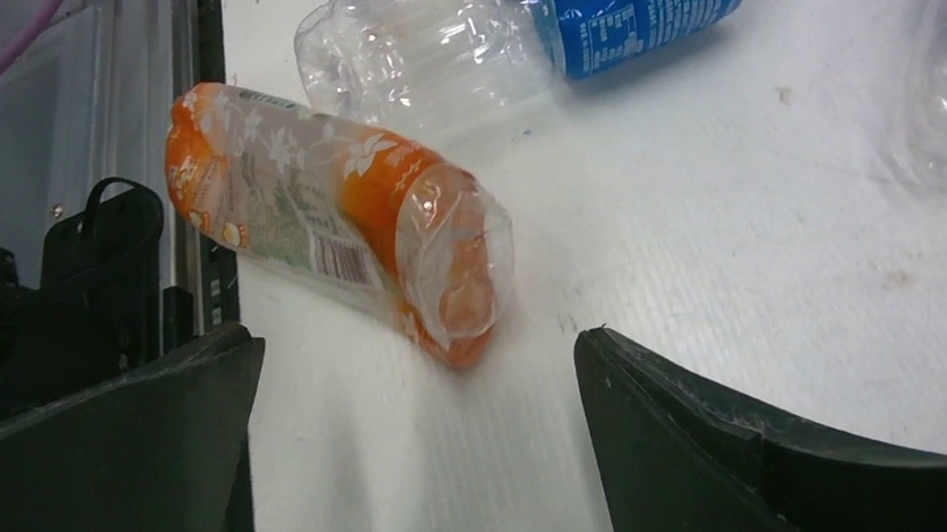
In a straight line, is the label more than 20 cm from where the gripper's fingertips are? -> No
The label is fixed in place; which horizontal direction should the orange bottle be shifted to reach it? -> Right
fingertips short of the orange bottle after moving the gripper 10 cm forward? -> No
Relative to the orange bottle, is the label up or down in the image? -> Up
